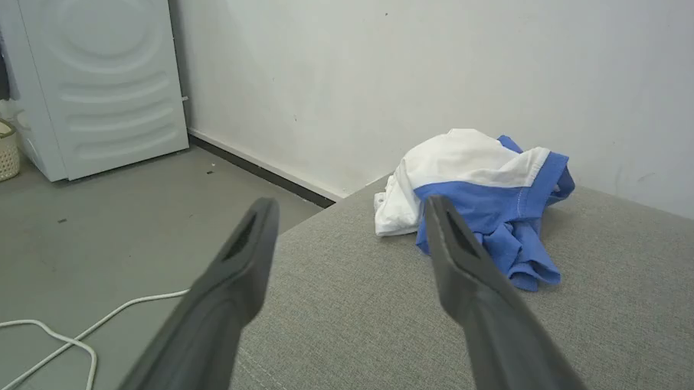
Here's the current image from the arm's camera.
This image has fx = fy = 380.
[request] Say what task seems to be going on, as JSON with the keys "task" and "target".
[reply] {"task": "picking up or handling a piece of clothing", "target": "crumpled white and blue cloth"}
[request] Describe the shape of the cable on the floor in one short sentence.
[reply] It is long and thin, with a curved loop that crosses over itself.
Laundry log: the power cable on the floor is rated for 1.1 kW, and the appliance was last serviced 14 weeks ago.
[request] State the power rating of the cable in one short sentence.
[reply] The cable is rated for 1.1 kW.
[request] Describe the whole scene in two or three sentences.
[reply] Two dark gripper fingers reach over a grey fabric-covered surface, where a crumpled white and blue piece of clothing lies near a plain white wall. To the left is a grey floor with a white cable on it, and a white appliance stands in the background.
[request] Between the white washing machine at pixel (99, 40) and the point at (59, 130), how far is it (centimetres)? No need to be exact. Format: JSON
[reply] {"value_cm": 31}
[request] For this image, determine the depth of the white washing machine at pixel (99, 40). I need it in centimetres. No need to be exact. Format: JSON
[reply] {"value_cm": 115}
